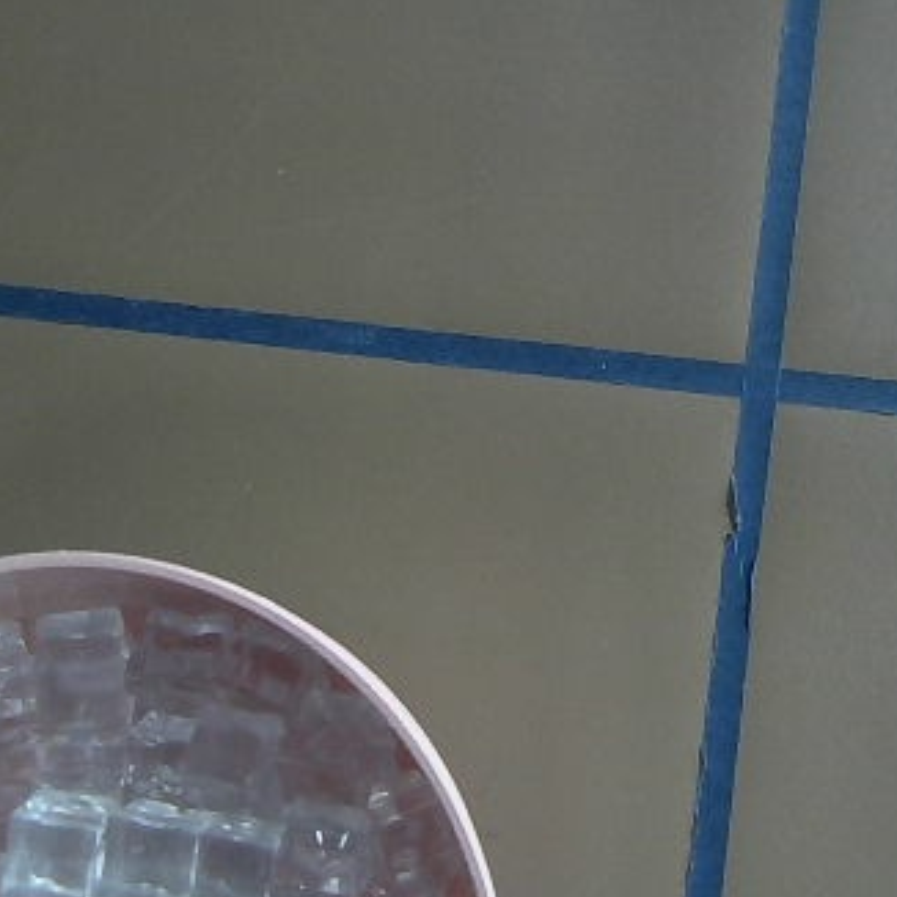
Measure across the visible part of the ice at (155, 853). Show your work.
True span ≈ 2.4 cm
Edge pixels: (102, 845), (194, 859)
Span in pixels = √((194 - 102)² + (859 - 845)²) = 93 px
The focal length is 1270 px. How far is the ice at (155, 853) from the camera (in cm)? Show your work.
Depth = focal length · true span / span in pixels = 1270 · 2.4 / 93 = 32.8 cm
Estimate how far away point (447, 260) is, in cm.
38.8
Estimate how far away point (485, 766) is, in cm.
37.3
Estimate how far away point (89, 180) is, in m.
0.40
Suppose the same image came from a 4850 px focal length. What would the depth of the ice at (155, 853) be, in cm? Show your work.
Depth = focal length · true span / span in pixels = 4850 · 2.4 / 93 = 125.2 cm
